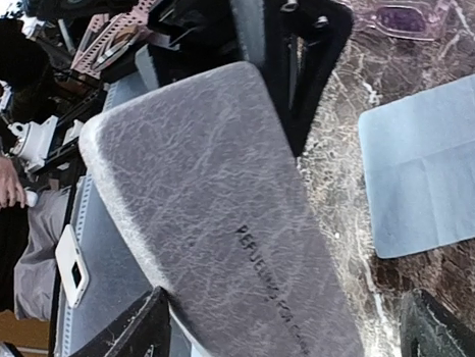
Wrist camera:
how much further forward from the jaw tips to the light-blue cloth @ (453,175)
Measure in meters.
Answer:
approximately 0.147 m
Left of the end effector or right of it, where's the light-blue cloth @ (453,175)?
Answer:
right
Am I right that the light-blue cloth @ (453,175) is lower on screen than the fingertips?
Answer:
no
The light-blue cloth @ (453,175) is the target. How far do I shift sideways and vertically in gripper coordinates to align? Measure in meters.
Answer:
0.129 m to the right, then 0.049 m down
